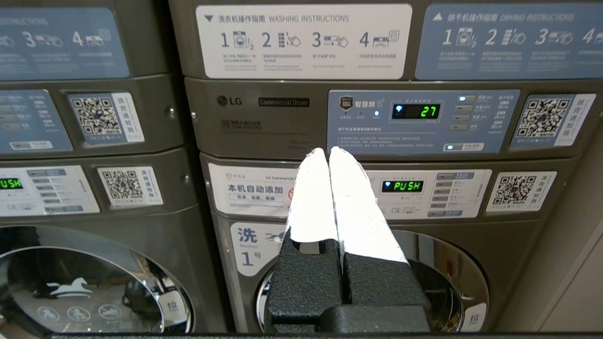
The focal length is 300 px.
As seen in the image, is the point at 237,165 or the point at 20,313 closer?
the point at 237,165

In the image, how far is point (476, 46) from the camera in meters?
0.407

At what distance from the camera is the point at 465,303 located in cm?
66.6

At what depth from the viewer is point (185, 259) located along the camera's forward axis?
66.8cm

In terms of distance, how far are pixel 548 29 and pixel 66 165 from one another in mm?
767

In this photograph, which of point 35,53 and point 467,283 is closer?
point 35,53

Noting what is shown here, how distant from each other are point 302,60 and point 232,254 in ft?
1.355

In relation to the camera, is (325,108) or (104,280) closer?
(325,108)

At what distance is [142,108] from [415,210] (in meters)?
0.493

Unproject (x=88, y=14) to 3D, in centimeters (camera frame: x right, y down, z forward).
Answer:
(-29.6, -21.3, 42.1)

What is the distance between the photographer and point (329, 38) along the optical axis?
40.7 cm

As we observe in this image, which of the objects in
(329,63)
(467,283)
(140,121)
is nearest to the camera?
(329,63)

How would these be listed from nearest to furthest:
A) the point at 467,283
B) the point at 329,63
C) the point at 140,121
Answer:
the point at 329,63 < the point at 140,121 < the point at 467,283

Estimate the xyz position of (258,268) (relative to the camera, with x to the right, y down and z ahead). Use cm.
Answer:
(-9.2, 20.7, 64.0)

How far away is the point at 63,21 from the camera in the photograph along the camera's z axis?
422mm

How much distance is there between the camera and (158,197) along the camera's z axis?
58.1 cm

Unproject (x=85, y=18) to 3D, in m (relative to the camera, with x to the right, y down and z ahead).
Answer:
(-0.301, -0.209, 0.422)

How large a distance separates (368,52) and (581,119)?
36.4 cm

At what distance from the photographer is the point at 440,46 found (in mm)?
406

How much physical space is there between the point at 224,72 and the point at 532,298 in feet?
2.691

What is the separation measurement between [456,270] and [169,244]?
59.9cm

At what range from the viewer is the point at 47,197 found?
1.829 ft

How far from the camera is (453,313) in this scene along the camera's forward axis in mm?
690
